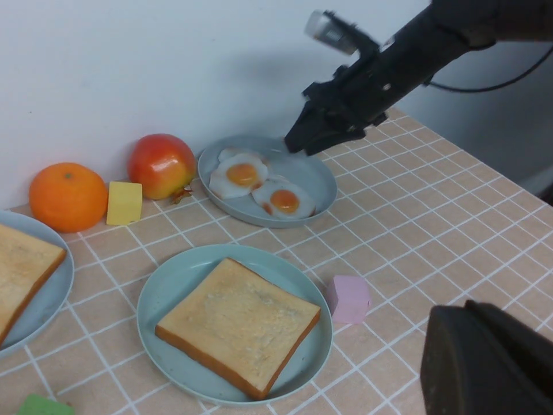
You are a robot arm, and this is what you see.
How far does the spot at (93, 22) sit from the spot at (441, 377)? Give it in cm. Around 50.0cm.
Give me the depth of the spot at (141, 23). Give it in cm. Roughly 53.9cm from the viewpoint.
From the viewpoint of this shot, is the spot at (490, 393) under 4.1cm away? No.
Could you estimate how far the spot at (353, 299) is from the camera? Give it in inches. Roughly 20.3in from the viewpoint.
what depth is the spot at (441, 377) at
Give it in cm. Depth: 10.3cm.
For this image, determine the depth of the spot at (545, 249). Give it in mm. Estimated at 706mm.
